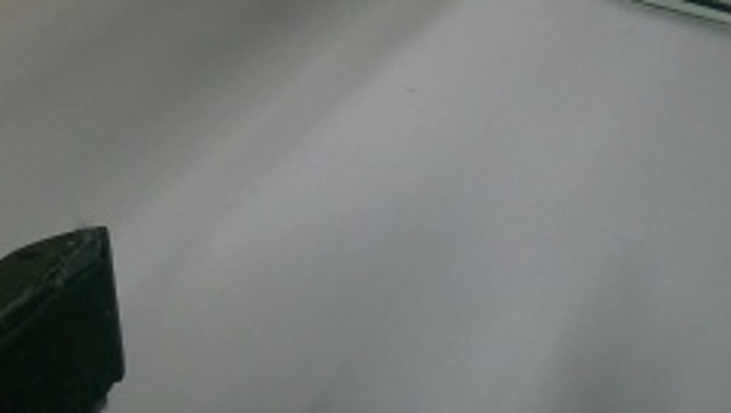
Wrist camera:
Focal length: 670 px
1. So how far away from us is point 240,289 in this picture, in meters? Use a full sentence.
The camera sees point 240,289 at a depth of 0.151m.
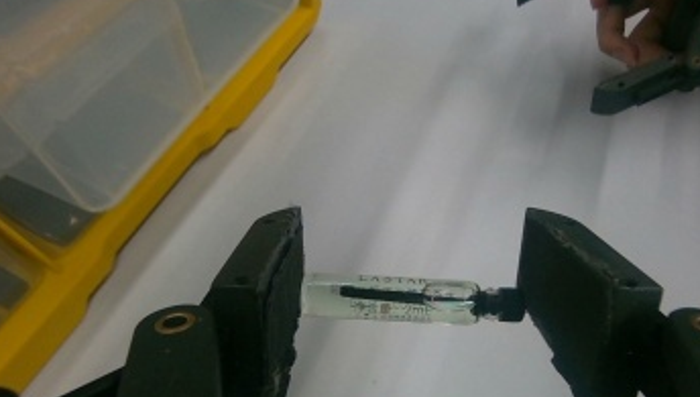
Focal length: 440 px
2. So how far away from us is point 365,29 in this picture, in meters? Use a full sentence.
The camera sees point 365,29 at a depth of 0.364m.
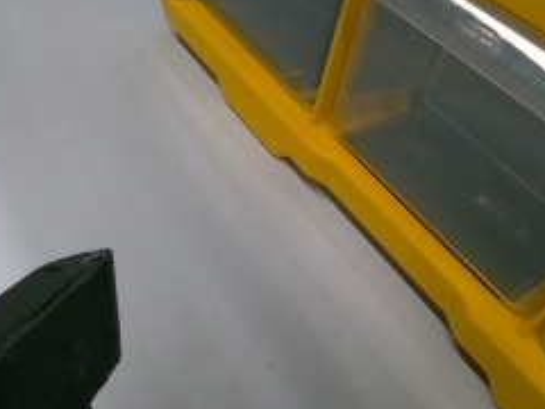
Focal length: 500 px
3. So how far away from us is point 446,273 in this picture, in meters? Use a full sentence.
The camera sees point 446,273 at a depth of 0.176m.
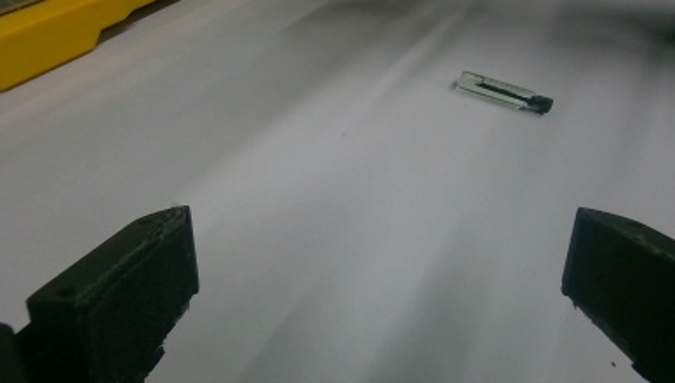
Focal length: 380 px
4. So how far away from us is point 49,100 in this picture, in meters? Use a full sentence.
The camera sees point 49,100 at a depth of 0.189m.
